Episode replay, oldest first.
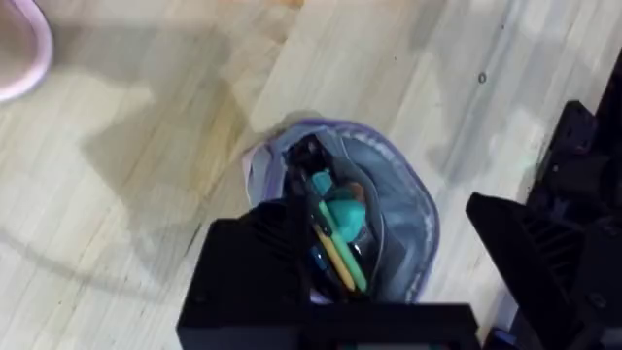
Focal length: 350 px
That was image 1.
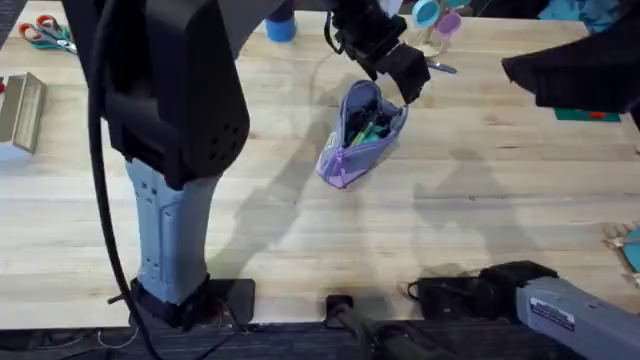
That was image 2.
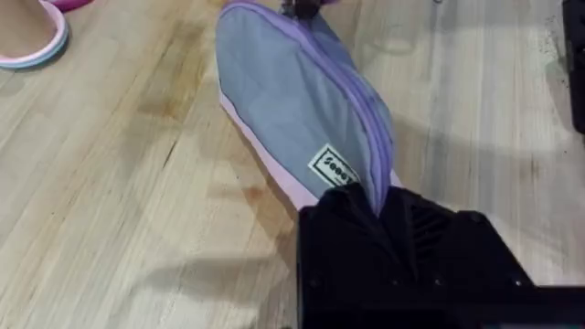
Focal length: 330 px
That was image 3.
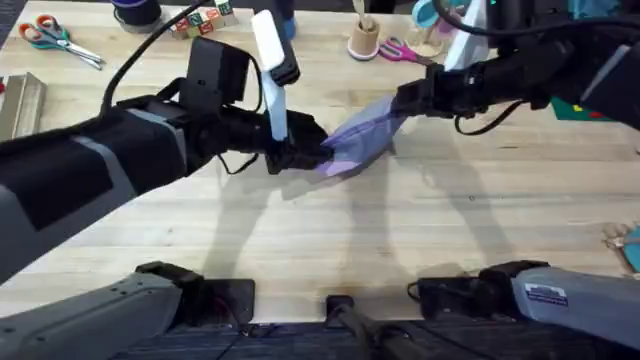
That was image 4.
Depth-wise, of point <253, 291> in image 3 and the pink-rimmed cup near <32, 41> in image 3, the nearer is point <253, 291> in image 3.
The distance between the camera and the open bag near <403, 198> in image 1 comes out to 27.6 cm.
